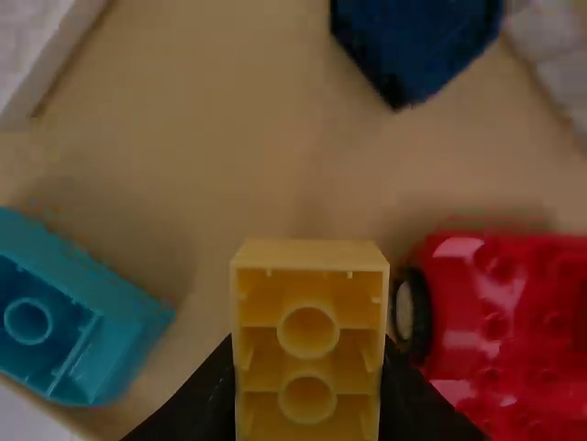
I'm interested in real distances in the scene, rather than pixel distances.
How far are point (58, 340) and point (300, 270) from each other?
7.9cm

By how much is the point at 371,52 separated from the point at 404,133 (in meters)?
0.034

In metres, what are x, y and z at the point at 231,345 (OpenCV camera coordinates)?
(-0.016, 0.028, 0.082)

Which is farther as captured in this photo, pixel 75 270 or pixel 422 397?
pixel 75 270

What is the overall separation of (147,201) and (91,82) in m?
0.040

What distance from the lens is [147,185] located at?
11.5 centimetres

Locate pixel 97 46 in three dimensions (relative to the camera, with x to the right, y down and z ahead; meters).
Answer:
(-0.062, -0.054, 0.108)

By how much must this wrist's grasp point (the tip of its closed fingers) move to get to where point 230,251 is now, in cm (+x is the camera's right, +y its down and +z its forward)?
(-2.4, -2.5, 2.3)

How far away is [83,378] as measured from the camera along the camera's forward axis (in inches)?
4.05

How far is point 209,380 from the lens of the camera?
0.220 feet

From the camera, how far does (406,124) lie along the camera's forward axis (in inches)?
4.38

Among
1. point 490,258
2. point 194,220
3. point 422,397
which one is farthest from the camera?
point 194,220

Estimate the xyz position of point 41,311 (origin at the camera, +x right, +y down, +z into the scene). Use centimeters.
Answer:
(-7.4, 2.5, 10.2)

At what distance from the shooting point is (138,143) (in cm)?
11.2

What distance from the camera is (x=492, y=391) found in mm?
98

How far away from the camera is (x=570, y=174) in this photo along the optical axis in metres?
0.114

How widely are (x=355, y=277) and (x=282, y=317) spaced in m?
0.017

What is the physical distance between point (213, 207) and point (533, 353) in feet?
0.336

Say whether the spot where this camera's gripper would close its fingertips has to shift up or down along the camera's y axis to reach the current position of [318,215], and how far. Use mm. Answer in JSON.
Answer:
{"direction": "up", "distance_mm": 37}

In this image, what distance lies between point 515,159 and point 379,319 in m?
0.077

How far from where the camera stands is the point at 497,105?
11.0 centimetres

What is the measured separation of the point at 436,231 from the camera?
0.117 meters

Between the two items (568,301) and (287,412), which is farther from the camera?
(568,301)

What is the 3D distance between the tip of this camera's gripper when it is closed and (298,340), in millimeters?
22

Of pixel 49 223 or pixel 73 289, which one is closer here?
pixel 73 289

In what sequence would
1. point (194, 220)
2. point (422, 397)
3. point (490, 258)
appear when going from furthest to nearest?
point (194, 220), point (490, 258), point (422, 397)

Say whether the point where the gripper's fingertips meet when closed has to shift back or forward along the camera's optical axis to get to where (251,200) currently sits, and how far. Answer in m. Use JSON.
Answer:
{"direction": "forward", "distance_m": 0.021}
